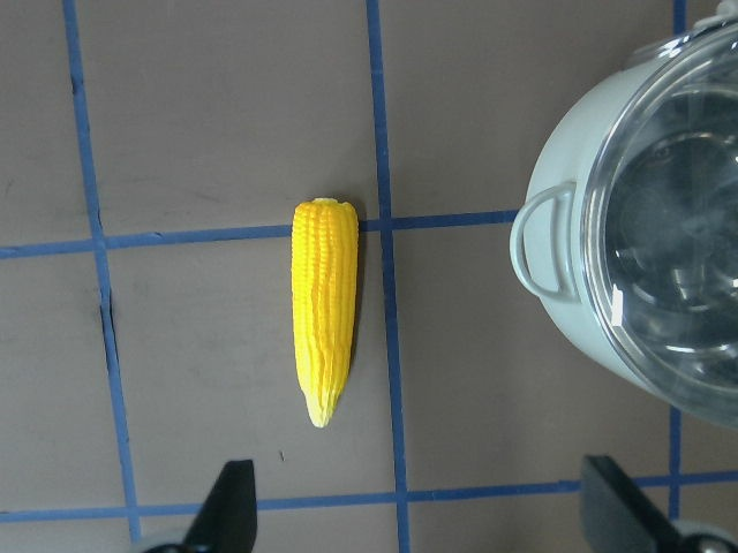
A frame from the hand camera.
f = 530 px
- how far is the corn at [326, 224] off the gripper centerline, left or right? Answer in inches. Round it. Tell me briefly.
- That's 2 inches to the left.
- how far is the lid at [660, 227] off the gripper centerline, left or right? Answer in inches. Round it. Tell me briefly.
- That's 8 inches to the right.
- From the tips of the fingers, how far forward along the approach axis is the lid at [660, 227]? Answer in inches. Round it. Tell me briefly.
- 10 inches from the fingertips.
